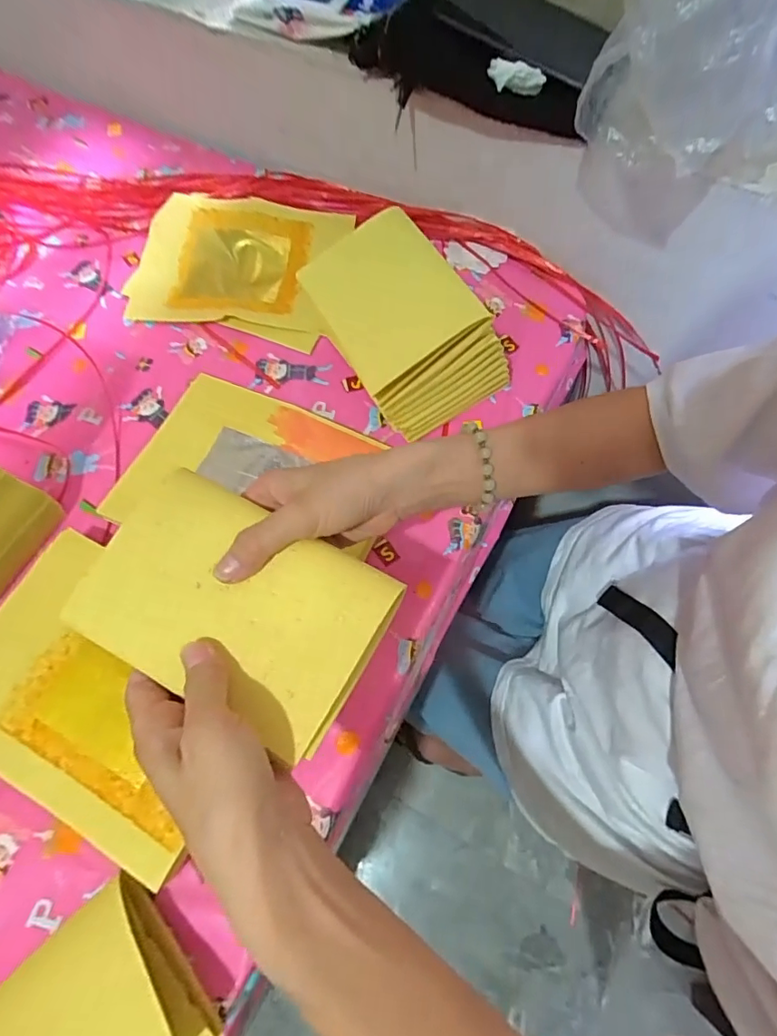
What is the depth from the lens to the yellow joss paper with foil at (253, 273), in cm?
56.9
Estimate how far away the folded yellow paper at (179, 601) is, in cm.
29.2
